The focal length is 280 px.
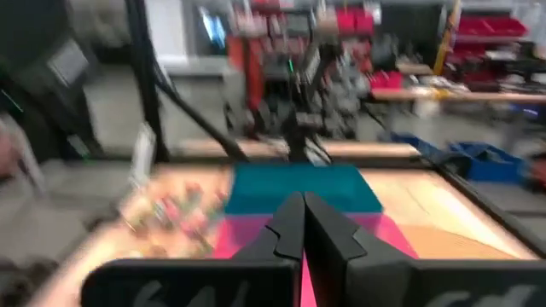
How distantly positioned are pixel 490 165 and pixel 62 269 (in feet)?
9.258

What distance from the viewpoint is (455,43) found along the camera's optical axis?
10.655 ft

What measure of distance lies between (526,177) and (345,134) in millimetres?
1564

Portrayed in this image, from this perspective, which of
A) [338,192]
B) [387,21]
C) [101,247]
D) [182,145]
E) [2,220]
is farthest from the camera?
[387,21]

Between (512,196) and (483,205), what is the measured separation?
218.5 centimetres

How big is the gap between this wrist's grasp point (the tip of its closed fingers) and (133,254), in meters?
0.414

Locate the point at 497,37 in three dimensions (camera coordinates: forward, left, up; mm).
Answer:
(3174, -2594, 1354)

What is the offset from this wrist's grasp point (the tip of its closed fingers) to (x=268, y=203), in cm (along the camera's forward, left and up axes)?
(45.4, 2.3, -8.1)

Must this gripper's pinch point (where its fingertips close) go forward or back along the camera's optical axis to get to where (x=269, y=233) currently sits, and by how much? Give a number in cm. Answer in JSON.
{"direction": "back", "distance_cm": 4.0}

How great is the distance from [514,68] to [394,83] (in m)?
1.752

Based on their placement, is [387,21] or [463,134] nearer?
[463,134]

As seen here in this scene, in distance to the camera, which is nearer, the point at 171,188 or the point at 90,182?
the point at 171,188

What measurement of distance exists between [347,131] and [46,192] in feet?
7.892

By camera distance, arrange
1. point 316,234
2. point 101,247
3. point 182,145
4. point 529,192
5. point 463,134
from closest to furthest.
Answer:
1. point 316,234
2. point 101,247
3. point 182,145
4. point 529,192
5. point 463,134

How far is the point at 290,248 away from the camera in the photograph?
0.062 meters

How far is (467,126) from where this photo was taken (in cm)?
333.9

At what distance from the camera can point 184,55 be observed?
13.327 feet

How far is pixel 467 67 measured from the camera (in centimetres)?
262.6

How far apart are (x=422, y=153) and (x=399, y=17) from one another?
140.33 inches

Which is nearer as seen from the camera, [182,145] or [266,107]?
[266,107]

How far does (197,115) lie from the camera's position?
26.96 inches

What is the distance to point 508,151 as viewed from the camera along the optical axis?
2637mm

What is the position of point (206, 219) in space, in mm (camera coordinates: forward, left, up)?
(511, 127, -121)

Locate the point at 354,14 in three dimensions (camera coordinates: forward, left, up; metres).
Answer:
(1.991, -0.581, 1.020)

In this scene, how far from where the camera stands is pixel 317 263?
78 mm

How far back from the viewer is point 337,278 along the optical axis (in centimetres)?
6.1

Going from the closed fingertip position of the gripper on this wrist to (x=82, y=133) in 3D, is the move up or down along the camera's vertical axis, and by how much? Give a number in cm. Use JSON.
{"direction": "up", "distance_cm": 7.3}
